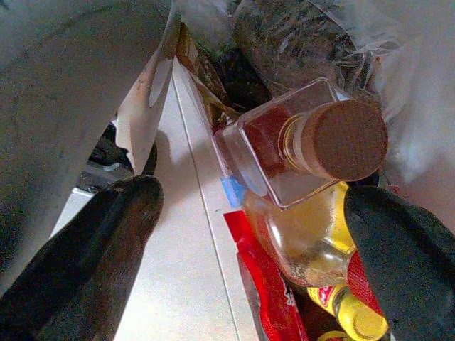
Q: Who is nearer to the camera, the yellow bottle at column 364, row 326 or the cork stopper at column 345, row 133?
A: The cork stopper
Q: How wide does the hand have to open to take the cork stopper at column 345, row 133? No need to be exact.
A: 3 centimetres
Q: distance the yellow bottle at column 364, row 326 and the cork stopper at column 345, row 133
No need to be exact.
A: 16 centimetres
